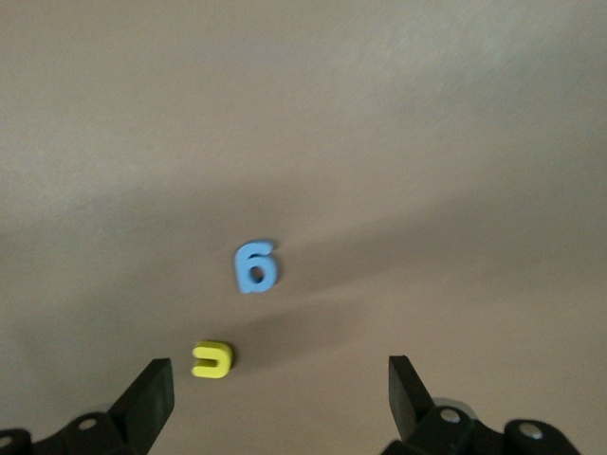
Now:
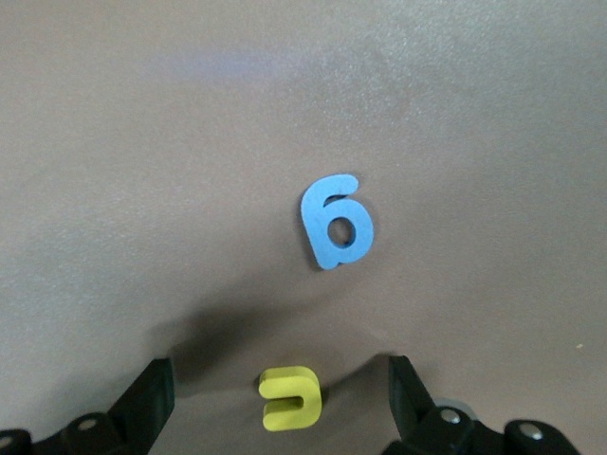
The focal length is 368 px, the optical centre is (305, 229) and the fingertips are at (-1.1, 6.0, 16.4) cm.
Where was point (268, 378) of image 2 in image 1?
[200, 346]
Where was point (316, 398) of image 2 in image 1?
[226, 363]
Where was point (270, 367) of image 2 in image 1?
[203, 339]
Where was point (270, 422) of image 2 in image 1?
[197, 371]
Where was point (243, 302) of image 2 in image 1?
[194, 300]
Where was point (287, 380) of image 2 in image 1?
[212, 350]
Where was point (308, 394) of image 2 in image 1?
[222, 360]
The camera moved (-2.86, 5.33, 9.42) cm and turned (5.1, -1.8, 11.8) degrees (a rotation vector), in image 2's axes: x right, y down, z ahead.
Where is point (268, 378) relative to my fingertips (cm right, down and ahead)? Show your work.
Match in image 1: (200, 346)
Lens distortion: small
Without the rotation = (200, 346) rotated by (-5.1, 1.8, -11.8) degrees = (239, 401)
Shift in x = 239 − 268 = -29 px
Pixels from centre = 239 − 305 = -66 px
Depth = (focal length × move right − pixels from centre × move ahead) ÷ shift = (368 × (-2.86) − (-66) × 9.42) ÷ (-29) = (-1052.48 − (-621.72)) ÷ (-29) = -430.76 ÷ (-29) = 14.9 cm
Right of the camera = (x − centre x) × depth ÷ focal length = (268 − 305) × 14.9 ÷ 368 = -1.5 cm
Down from the camera = (y − centre y) × depth ÷ focal length = (378 − 229) × 14.9 ÷ 368 = 6.0 cm
From the fingertips = (right, down, depth) − fingertips = (-1.5, 6.0, 14.9) − (-1.1, 6.0, 16.4) = (-0.4, 0.0, -1.5) cm
Between the fingers? yes
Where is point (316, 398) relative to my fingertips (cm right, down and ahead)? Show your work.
Match in image 1: (226, 363)
Lens distortion: small
Without the rotation = (226, 363) rotated by (-5.1, 1.8, -11.8) degrees = (268, 413)
Shift in x = 268 − 316 = -48 px
Pixels from centre = 268 − 305 = -37 px
Depth = (focal length × move right − pixels from centre × move ahead) ÷ shift = (368 × (-2.86) − (-37) × 9.42) ÷ (-48) = (-1052.48 − (-348.54)) ÷ (-48) = -703.94 ÷ (-48) = 14.7 cm
Right of the camera = (x − centre x) × depth ÷ focal length = (316 − 305) × 14.7 ÷ 368 = 0.4 cm
Down from the camera = (y − centre y) × depth ÷ focal length = (398 − 229) × 14.7 ÷ 368 = 6.8 cm
From the fingertips = (right, down, depth) − fingertips = (0.4, 6.8, 14.7) − (-1.1, 6.0, 16.4) = (1.5, 0.8, -1.7) cm
Between the fingers? yes
